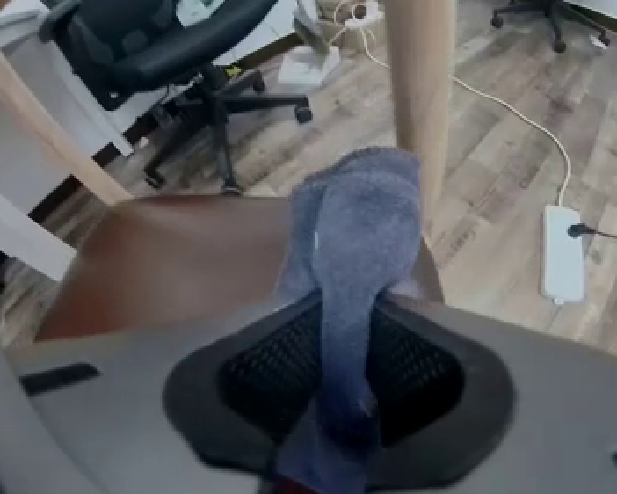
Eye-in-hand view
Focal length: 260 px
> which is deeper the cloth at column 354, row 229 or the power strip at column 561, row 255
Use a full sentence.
For the cloth at column 354, row 229 versus the power strip at column 561, row 255, the deeper object is the power strip.
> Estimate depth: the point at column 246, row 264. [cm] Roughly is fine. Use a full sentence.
The estimated depth of the point at column 246, row 264 from the camera is 21 centimetres.
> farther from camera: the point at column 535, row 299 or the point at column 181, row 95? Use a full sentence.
In this photo, of the point at column 535, row 299 and the point at column 181, row 95, the more distant one is the point at column 181, row 95.
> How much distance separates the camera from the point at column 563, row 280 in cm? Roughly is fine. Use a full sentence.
In camera coordinates, the point at column 563, row 280 has a depth of 43 centimetres.
